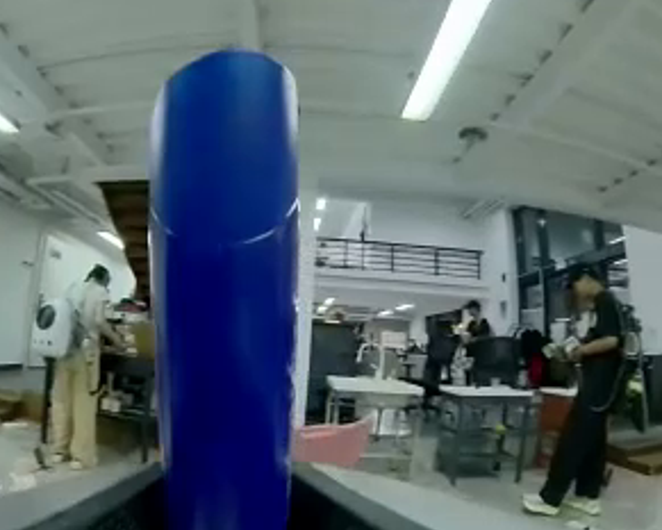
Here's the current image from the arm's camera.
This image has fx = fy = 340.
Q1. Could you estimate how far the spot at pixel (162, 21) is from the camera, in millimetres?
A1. about 1703 mm

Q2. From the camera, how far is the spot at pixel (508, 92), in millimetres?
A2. about 2414 mm

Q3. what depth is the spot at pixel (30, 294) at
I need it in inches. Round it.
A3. about 141 in

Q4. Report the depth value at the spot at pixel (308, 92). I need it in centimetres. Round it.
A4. about 251 cm

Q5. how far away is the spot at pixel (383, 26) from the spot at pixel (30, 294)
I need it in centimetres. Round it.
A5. about 511 cm

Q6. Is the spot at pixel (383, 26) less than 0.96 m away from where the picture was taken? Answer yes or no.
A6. no

